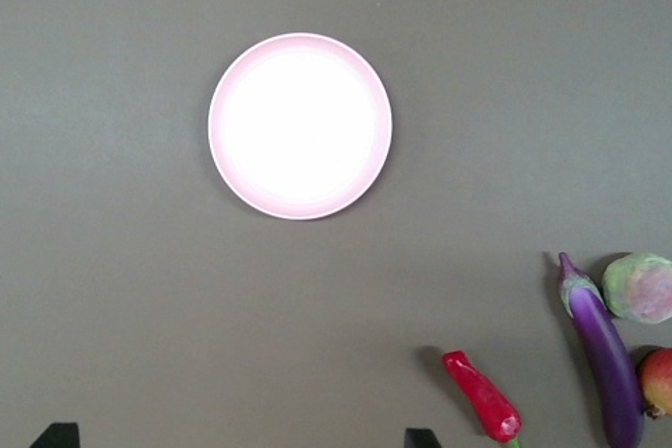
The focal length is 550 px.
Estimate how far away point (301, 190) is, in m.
0.617
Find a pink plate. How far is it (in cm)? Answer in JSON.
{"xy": [298, 111], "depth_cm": 61.1}
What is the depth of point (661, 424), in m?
0.644
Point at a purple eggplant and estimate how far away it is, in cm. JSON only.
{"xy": [604, 346], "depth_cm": 59.8}
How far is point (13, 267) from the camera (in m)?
0.642
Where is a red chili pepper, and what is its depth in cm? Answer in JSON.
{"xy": [501, 420], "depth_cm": 61.0}
